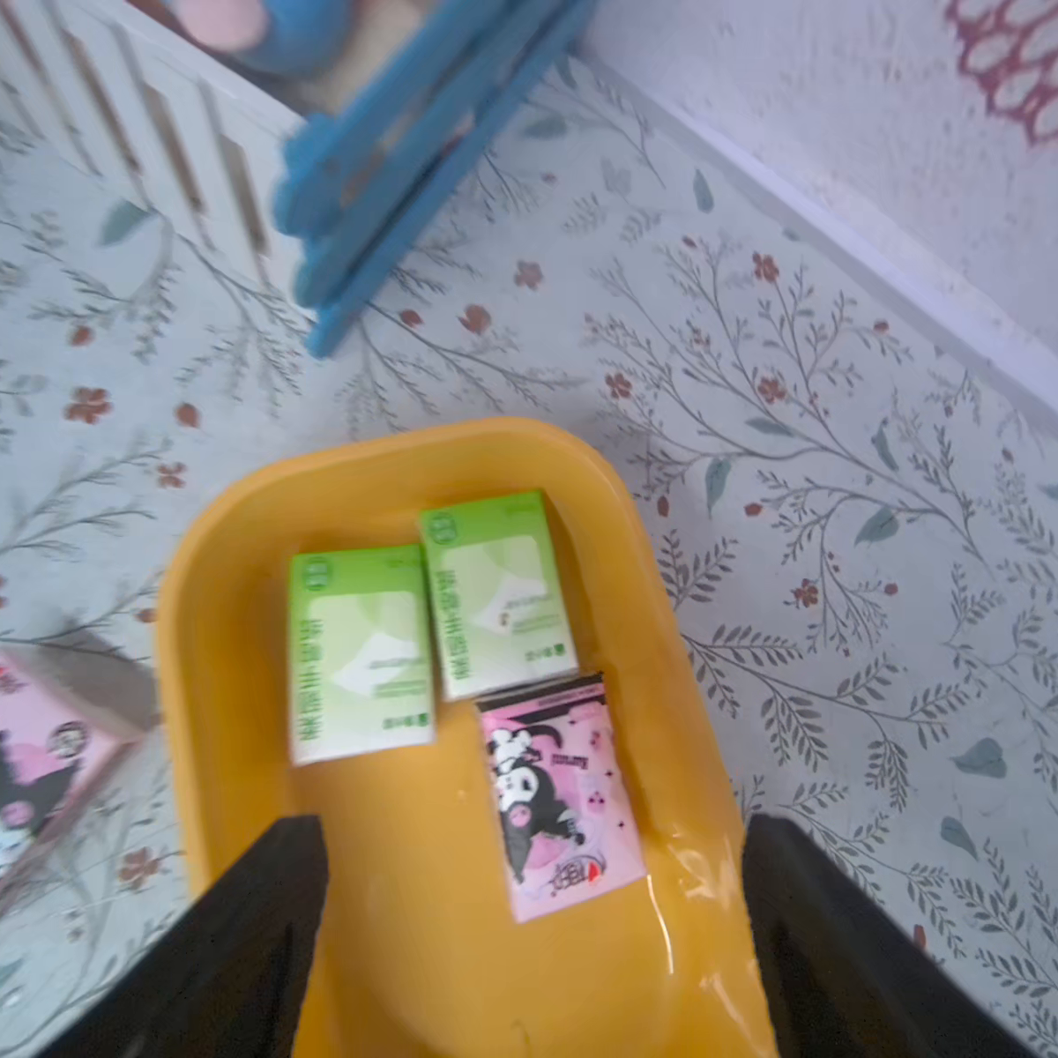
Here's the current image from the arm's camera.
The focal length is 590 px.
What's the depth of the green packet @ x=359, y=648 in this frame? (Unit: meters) 0.225
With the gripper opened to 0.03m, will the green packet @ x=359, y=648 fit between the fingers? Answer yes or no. No.
